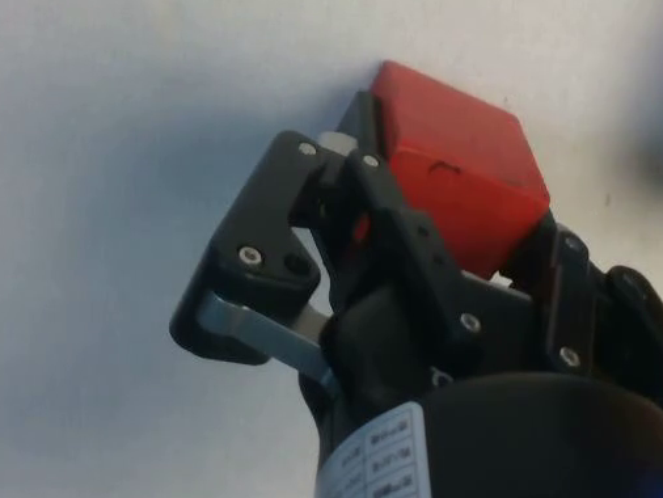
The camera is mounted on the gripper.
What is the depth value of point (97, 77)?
25.6 cm
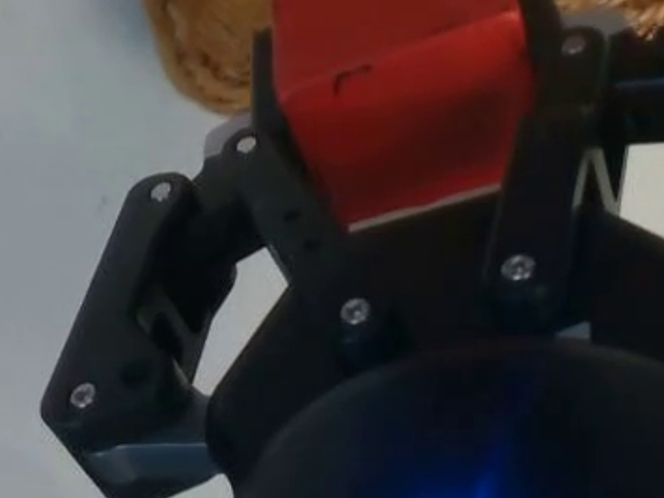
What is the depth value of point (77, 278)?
50.6 cm
